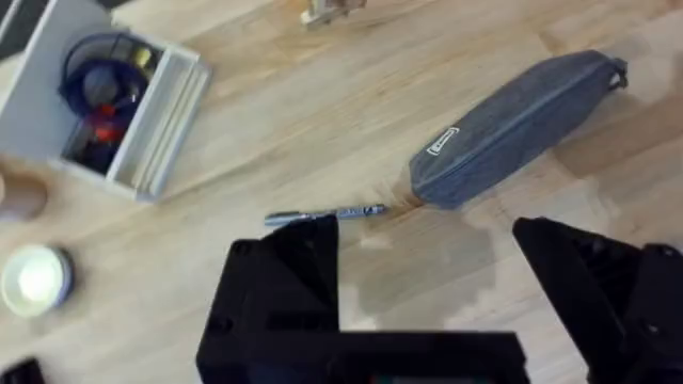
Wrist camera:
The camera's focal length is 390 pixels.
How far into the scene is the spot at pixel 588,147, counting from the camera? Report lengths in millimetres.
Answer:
Roughly 446 mm.
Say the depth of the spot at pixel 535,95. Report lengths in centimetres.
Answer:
Roughly 37.5 cm.
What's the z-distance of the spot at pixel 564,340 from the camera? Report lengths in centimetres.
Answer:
Roughly 42.3 cm.
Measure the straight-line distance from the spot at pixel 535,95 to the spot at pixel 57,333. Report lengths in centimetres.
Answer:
Roughly 60.8 cm.
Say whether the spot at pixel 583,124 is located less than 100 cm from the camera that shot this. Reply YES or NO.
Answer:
YES.
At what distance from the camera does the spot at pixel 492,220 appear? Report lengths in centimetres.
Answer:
Roughly 44.6 cm.
